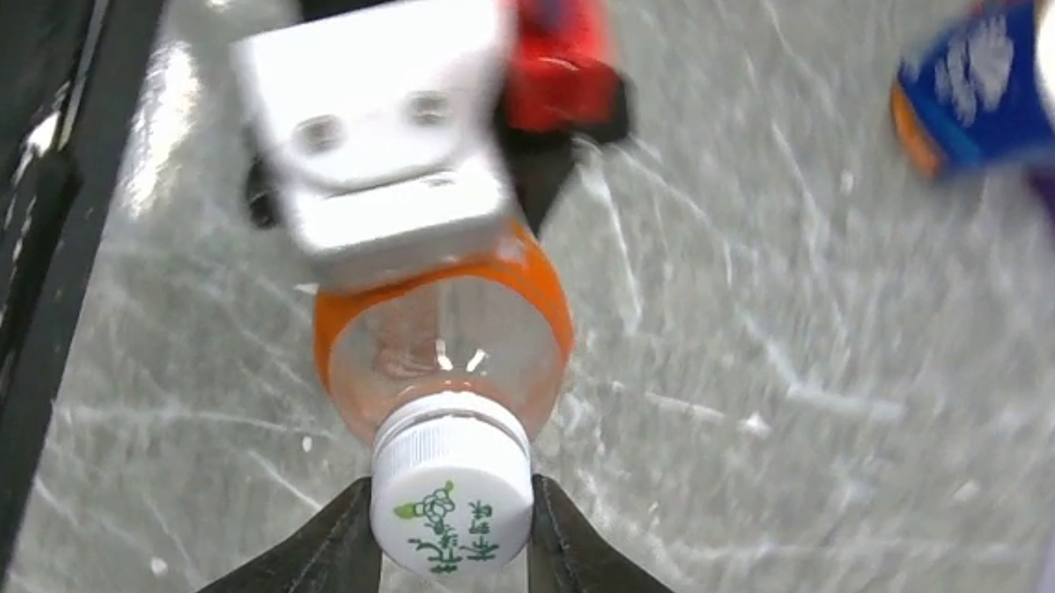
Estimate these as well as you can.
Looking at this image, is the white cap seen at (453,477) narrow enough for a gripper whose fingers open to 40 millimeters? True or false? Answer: true
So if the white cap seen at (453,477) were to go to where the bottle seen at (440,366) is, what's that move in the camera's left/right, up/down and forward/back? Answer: left by 3 millimeters; up by 20 millimeters; forward by 21 millimeters
